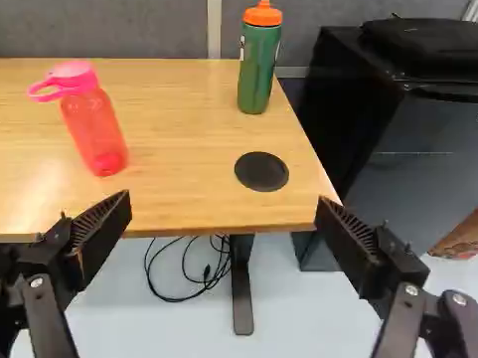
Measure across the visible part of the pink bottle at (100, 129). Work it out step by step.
True span ≈ 17.3 cm
Edges: (51, 69), (128, 163)
Span in pixels = √((128 - 51)² + (163 - 69)²) = 122 px
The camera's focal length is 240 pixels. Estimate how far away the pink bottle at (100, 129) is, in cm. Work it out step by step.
Distance from the camera = focal length · true span / span in pixels = 240 · 17.3 / 122 = 34.0 cm
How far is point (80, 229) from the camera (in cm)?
13.0
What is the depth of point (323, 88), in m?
0.771
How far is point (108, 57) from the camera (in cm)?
80.2
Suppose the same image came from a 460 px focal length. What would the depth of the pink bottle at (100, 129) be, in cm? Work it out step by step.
Distance from the camera = focal length · true span / span in pixels = 460 · 17.3 / 122 = 65.2 cm
